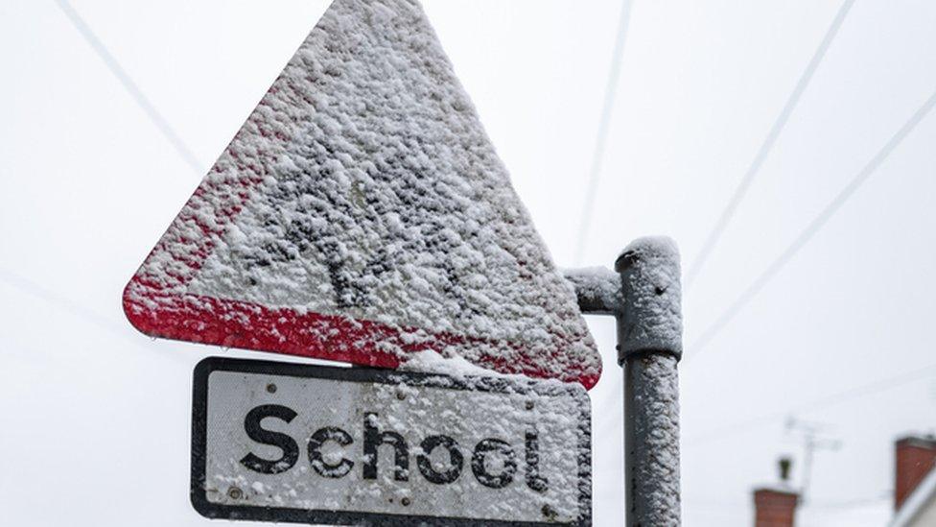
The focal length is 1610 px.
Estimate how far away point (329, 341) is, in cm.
215.3
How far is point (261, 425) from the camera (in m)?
2.128
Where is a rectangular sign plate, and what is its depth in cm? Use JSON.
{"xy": [386, 446], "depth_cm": 214.7}
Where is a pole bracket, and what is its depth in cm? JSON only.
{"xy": [637, 297], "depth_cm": 239.1}
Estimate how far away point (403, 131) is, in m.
2.259
